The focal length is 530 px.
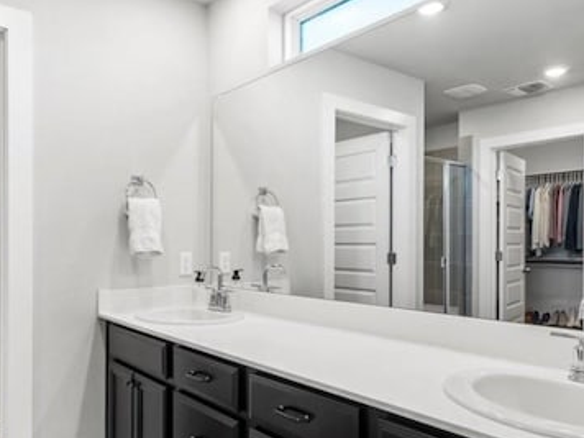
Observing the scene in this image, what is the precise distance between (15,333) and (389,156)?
1646 mm

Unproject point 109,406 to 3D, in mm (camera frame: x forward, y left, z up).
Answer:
(2296, 819, -837)

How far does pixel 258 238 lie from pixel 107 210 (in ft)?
2.32

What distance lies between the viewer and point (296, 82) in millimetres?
2316

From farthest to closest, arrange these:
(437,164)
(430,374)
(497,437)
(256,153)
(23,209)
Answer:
(256,153), (23,209), (437,164), (430,374), (497,437)

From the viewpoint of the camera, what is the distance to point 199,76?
2774mm

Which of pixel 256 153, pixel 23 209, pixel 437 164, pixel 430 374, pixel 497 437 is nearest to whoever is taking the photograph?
pixel 497 437

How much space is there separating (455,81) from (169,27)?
1.55m

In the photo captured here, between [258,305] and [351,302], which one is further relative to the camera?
[258,305]

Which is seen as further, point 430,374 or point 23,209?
point 23,209

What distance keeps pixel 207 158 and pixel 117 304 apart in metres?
0.88

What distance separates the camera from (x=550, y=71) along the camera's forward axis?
151 cm

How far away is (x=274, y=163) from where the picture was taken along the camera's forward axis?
244 centimetres

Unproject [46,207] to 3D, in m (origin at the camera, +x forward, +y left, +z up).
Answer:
(2.22, 1.05, 0.05)

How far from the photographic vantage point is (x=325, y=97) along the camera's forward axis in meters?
2.19

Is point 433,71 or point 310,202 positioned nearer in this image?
point 433,71

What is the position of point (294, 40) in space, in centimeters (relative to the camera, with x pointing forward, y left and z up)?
(248, -1, 82)

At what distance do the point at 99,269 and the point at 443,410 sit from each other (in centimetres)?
178

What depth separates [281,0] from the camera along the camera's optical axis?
2344 mm

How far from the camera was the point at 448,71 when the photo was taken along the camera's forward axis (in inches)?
70.0

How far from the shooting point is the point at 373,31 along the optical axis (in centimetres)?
197

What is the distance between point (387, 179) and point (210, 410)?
102 cm

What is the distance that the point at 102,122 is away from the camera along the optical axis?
240 cm
